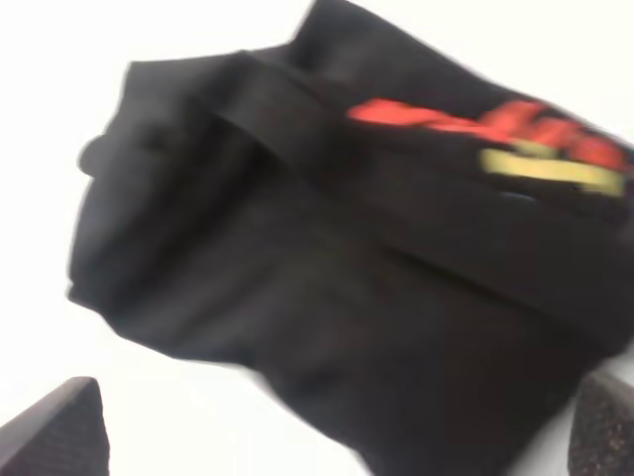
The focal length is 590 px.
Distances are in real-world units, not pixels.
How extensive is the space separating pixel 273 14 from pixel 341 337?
17.7 centimetres

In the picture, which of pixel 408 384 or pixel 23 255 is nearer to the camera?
pixel 408 384

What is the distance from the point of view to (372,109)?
0.271m

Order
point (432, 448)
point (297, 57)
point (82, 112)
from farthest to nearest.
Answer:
point (82, 112), point (297, 57), point (432, 448)

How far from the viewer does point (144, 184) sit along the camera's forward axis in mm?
289

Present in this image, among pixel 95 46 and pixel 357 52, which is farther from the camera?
pixel 95 46

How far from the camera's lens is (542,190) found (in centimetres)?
23.7

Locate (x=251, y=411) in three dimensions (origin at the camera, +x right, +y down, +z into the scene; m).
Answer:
(-0.030, 0.078, 0.279)

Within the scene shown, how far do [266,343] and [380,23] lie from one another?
157 millimetres

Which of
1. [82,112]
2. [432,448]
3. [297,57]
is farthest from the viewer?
[82,112]

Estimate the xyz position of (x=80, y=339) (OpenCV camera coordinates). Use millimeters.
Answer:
(-130, 54, 333)

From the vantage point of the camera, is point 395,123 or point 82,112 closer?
point 395,123

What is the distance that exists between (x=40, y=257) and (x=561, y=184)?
29.0 cm

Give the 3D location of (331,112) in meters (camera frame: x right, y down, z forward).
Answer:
(0.007, -0.059, 0.271)

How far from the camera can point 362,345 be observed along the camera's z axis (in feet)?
0.802

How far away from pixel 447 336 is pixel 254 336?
0.084 metres

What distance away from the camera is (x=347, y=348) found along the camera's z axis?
24.6cm

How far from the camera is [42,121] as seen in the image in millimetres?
384

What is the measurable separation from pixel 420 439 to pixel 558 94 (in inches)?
5.89

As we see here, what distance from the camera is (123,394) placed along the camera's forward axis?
312 millimetres

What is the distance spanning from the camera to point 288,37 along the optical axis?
1.014 ft

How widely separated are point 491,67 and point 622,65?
0.165 ft

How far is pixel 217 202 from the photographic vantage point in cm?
28.7
